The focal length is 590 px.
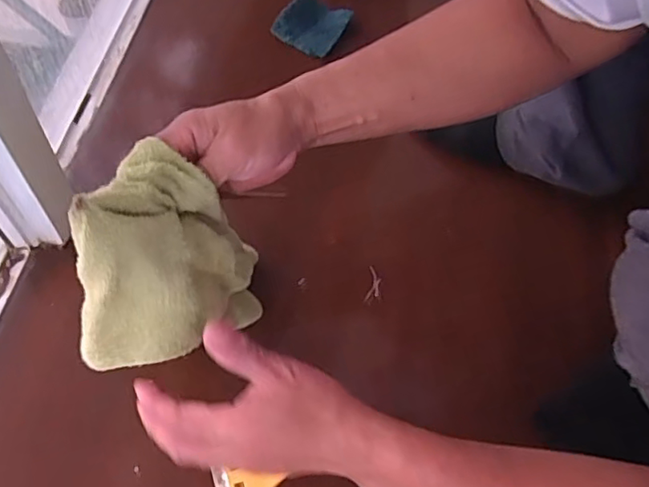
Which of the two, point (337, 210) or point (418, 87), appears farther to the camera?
point (337, 210)

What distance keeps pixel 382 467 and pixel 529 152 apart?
1.214 feet

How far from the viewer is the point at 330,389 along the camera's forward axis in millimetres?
332

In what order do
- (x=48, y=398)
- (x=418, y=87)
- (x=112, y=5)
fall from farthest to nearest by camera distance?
1. (x=112, y=5)
2. (x=48, y=398)
3. (x=418, y=87)

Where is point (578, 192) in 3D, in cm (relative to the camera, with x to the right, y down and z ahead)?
(24.0, -4.8, 60.1)

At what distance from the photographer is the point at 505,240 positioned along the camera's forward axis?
24.45 inches

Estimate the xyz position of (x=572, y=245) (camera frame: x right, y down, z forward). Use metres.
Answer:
(0.238, 0.003, 0.608)

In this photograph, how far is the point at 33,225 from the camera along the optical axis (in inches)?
19.92

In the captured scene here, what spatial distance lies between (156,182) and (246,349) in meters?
0.108

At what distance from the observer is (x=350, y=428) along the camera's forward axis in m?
0.327

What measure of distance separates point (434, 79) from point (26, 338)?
1.279ft

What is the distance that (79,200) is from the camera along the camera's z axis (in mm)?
269

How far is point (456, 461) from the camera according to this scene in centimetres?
32.4

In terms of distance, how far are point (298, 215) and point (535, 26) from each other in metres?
0.288

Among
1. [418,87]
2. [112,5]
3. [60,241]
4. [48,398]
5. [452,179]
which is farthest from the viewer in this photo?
[112,5]

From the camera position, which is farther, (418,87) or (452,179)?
(452,179)

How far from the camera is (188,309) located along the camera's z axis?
363 mm

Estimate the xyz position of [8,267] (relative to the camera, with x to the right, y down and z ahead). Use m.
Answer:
(-0.295, 0.022, 0.516)

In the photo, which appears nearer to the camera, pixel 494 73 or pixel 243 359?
pixel 243 359

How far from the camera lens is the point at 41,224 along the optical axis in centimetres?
50.7

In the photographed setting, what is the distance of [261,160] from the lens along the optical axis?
1.208ft

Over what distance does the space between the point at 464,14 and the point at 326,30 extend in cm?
31.6

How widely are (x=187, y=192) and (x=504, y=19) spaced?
0.229 meters
